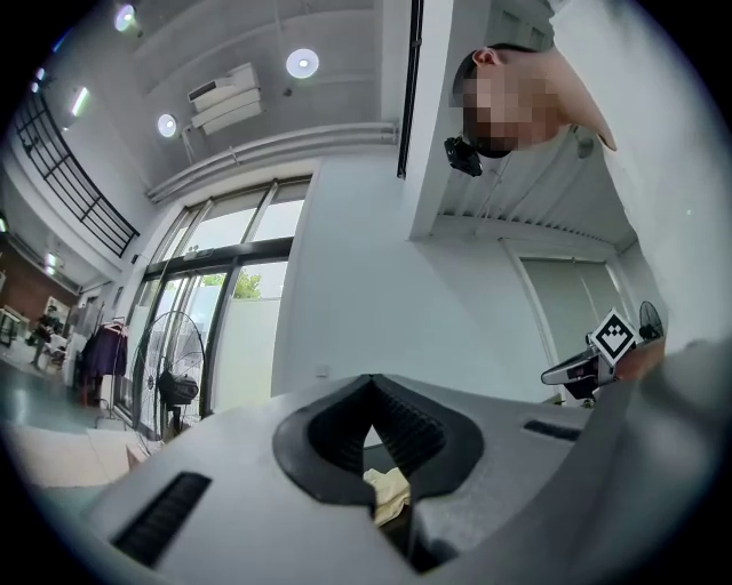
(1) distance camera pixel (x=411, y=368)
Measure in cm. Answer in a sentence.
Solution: The camera sees pixel (x=411, y=368) at a depth of 113 cm.
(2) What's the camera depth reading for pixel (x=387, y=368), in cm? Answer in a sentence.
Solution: As far as I can tell, pixel (x=387, y=368) is 114 cm from the camera.
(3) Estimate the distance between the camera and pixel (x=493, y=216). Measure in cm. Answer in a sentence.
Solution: Seen from the camera, pixel (x=493, y=216) lies at a depth of 172 cm.
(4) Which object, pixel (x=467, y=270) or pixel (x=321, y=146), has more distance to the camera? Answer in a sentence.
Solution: Ranking pixel (x=467, y=270) and pixel (x=321, y=146) by depth, the farther comes out as pixel (x=321, y=146).
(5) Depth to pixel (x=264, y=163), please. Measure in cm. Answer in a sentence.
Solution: Looking through the camera, pixel (x=264, y=163) is about 264 cm away.
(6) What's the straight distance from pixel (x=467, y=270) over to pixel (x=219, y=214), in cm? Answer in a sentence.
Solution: Pixel (x=467, y=270) and pixel (x=219, y=214) sit about 433 cm from each other.
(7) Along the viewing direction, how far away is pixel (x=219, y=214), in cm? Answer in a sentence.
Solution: From the lens, pixel (x=219, y=214) is about 265 cm away.
